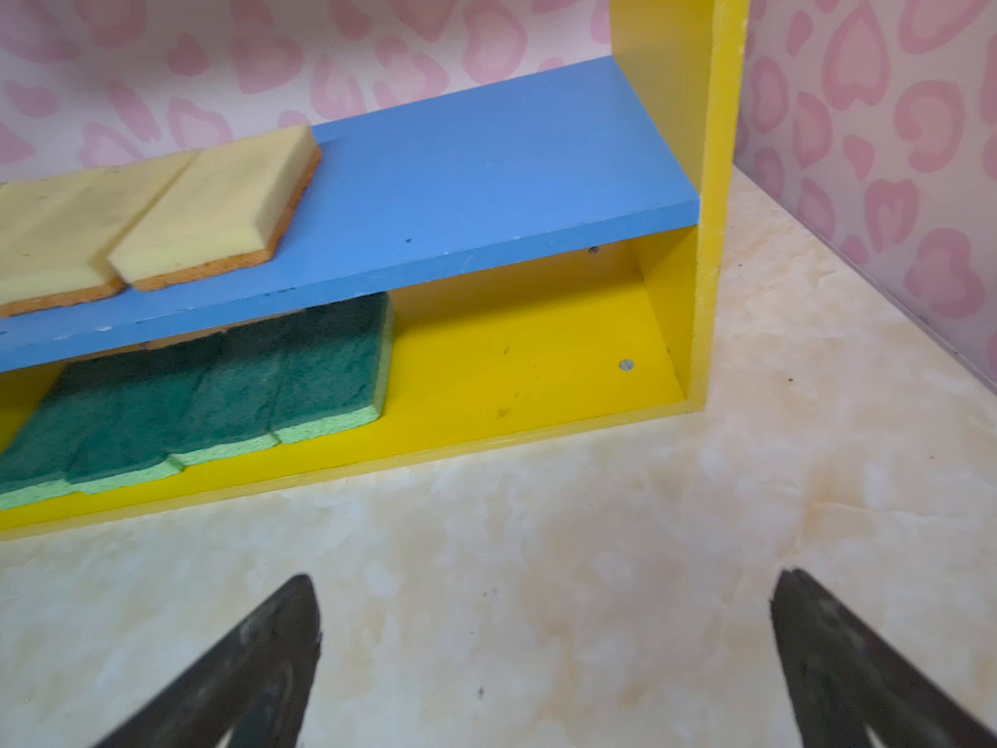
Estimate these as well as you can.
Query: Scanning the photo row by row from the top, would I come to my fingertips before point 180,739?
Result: Yes.
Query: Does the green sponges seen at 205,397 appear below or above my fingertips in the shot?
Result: The green sponges seen at 205,397 appears above the fingertips in the shot.
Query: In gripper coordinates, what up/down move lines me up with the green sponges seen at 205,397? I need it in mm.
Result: It's 106 mm down.
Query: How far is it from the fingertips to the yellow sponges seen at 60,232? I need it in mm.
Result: Distance is 306 mm.
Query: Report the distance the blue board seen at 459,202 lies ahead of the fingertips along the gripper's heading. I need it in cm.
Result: Estimated 17.4 cm.
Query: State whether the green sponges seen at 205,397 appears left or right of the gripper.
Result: Left, I think.
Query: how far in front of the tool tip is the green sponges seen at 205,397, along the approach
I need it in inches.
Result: The green sponges seen at 205,397 is 8.9 in ahead.
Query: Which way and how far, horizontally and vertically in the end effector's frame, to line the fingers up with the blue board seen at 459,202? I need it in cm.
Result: Move the gripper 3.9 cm to the left and 3.7 cm up.
